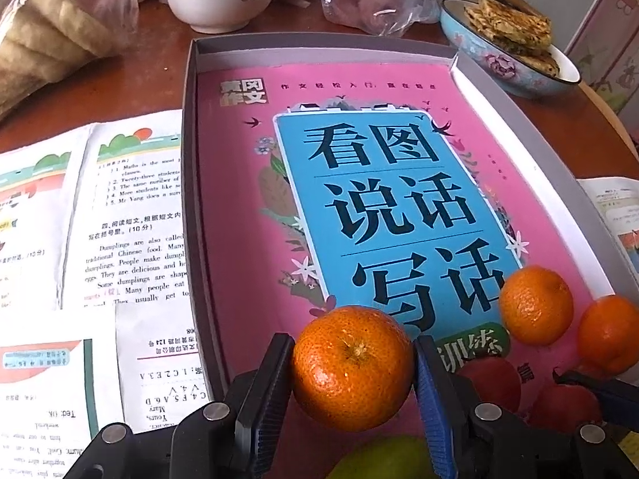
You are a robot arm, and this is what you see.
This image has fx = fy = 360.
estimated width of the large orange mandarin at 352,358 (mm): 37
